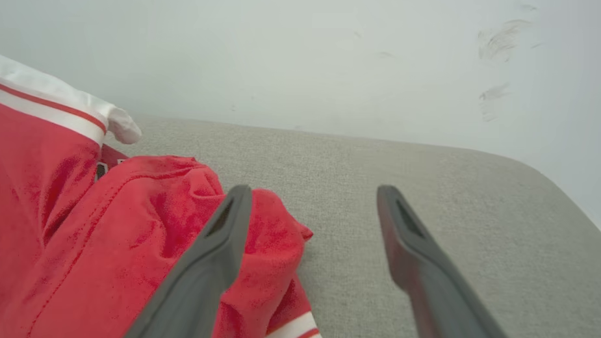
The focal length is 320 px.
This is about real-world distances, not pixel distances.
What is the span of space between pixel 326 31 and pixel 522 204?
1.284 ft

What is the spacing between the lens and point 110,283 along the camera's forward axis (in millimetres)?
157

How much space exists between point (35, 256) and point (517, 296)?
0.324 m

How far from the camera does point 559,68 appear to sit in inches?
20.82

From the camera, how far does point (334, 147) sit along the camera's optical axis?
389 mm

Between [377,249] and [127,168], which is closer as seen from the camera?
[127,168]

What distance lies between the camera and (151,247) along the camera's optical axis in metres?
0.164

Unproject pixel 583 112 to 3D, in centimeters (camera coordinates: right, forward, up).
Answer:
(53.2, 56.5, 10.6)

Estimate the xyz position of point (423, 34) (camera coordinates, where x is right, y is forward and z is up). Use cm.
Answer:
(20.5, 52.1, 22.4)

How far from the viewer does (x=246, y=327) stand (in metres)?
0.154

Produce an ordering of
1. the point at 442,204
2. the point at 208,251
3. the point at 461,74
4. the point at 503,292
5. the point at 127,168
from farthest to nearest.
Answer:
1. the point at 461,74
2. the point at 442,204
3. the point at 503,292
4. the point at 127,168
5. the point at 208,251

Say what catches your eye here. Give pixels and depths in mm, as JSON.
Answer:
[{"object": "pale wall", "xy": [312, 23], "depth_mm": 529}, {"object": "jersey", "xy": [58, 237], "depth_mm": 171}]

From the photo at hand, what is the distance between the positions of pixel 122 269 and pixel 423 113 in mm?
564

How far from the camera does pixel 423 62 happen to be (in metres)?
0.546

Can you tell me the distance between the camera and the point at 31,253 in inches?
7.42

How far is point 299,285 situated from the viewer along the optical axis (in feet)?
0.677

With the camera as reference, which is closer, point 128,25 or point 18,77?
point 18,77

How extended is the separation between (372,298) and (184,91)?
1.761 feet
